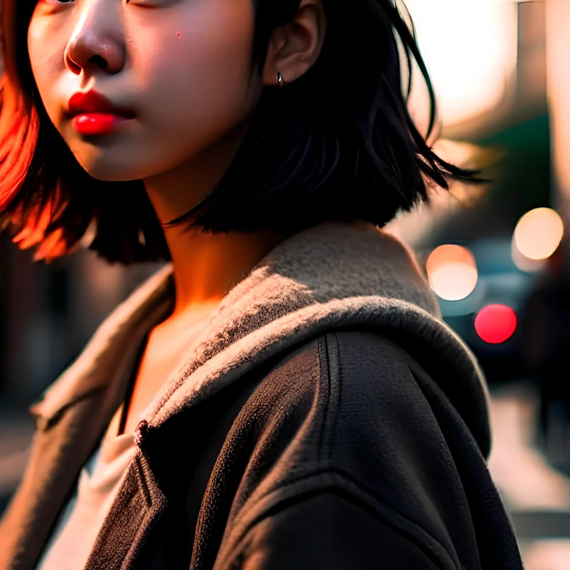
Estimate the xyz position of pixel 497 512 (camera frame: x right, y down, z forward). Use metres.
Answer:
(0.19, 0.20, 1.19)

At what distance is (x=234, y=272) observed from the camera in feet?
4.73

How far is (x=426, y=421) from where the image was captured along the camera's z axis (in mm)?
1057

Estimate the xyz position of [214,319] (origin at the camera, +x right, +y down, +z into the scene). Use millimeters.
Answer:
(-67, 32, 1252)

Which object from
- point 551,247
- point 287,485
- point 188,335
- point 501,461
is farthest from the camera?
point 551,247

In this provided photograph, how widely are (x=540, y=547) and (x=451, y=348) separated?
6565 mm

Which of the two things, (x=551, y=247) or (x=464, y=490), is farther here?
(x=551, y=247)

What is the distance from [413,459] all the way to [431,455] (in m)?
0.02

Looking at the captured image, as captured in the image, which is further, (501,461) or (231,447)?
(501,461)

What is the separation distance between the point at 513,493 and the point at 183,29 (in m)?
8.55

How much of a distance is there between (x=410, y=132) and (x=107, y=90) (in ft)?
1.17

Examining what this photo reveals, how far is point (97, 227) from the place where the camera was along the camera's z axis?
1751 millimetres

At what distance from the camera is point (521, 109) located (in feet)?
222

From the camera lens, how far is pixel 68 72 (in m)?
1.29

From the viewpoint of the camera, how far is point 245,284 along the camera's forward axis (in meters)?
1.27

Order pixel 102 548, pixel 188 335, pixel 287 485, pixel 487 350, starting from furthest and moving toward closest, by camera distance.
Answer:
pixel 487 350 → pixel 188 335 → pixel 102 548 → pixel 287 485

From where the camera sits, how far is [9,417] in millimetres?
14299

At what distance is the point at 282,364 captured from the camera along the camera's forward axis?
3.67 ft

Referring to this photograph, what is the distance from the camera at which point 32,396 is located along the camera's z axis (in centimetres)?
1664

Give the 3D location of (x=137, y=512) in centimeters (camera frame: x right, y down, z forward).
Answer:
(-13, 20, 119)

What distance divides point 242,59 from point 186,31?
7 centimetres

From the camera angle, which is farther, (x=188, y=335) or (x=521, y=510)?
(x=521, y=510)

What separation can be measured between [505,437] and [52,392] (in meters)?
11.8
